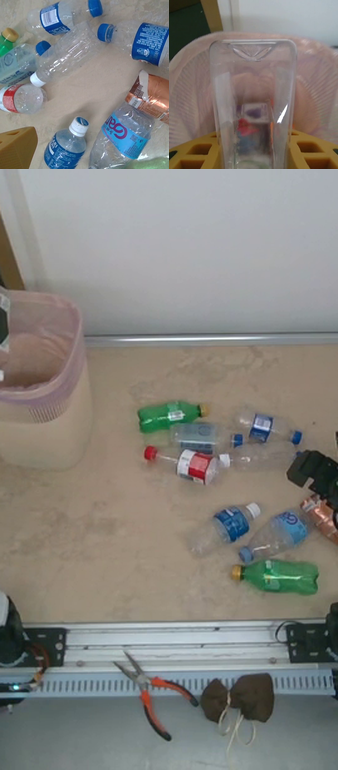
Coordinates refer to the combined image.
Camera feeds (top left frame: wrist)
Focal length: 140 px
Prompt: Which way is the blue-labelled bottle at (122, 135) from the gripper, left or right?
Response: right

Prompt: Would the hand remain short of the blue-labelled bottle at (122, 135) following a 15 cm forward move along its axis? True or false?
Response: false

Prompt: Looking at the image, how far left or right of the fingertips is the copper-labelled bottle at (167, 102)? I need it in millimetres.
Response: 78 mm to the right

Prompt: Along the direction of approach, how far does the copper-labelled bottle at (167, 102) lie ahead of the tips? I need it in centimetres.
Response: around 7.5 cm

